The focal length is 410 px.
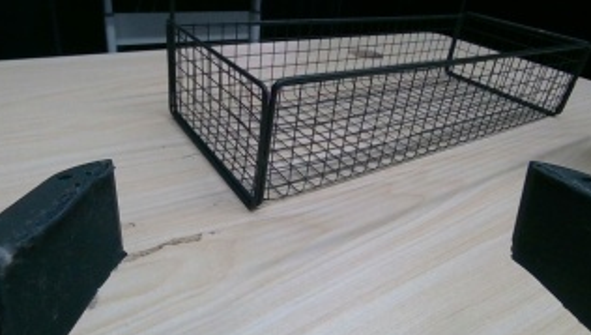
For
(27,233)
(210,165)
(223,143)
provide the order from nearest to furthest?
1. (27,233)
2. (210,165)
3. (223,143)

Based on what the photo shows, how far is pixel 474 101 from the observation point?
44.0cm

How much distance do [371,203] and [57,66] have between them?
355 millimetres

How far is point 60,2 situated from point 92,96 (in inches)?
65.50

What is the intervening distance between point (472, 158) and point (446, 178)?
0.155 ft

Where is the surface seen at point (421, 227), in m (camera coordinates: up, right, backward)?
(-0.035, 0.075, -0.245)

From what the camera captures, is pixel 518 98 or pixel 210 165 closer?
pixel 210 165

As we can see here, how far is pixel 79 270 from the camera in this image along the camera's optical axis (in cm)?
7.2

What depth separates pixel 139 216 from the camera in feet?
0.74

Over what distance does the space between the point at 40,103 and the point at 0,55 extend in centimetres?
176.7

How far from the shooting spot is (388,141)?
338 mm

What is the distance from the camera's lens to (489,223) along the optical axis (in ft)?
0.84

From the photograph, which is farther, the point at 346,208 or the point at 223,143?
the point at 223,143

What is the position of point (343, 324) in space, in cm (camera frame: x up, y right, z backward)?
(-6.8, 2.1, -18.2)

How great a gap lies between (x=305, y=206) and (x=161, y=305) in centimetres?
10.3

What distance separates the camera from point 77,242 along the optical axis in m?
0.07

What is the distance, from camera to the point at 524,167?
326 mm

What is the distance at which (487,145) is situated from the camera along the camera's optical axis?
0.35m

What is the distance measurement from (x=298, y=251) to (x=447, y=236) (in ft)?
0.30

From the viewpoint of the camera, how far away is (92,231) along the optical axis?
0.08m

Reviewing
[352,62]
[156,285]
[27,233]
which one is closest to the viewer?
[27,233]

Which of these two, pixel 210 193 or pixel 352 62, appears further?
pixel 352 62

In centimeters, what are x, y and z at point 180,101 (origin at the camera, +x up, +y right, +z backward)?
(5.6, -9.8, -34.0)
